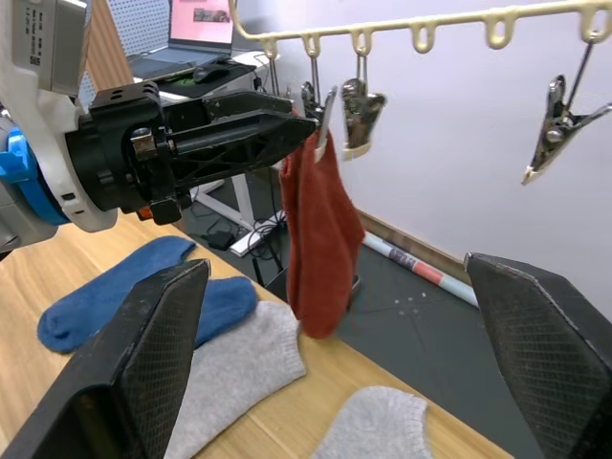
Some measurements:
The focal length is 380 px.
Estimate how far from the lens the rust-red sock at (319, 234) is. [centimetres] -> roughly 29.8 centimetres
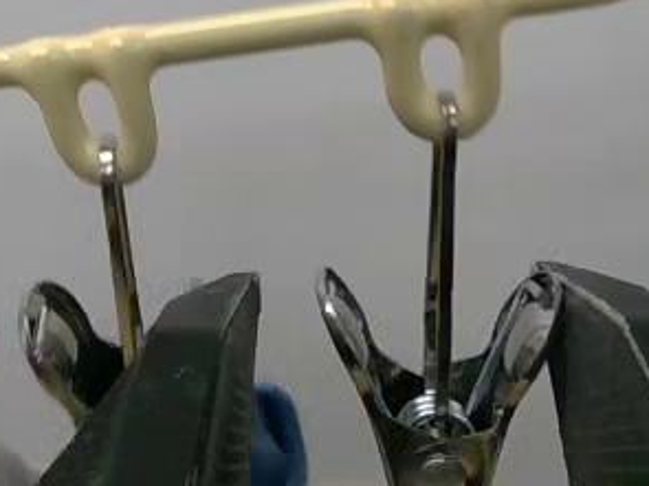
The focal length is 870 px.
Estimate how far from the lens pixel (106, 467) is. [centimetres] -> roughly 6.7 centimetres
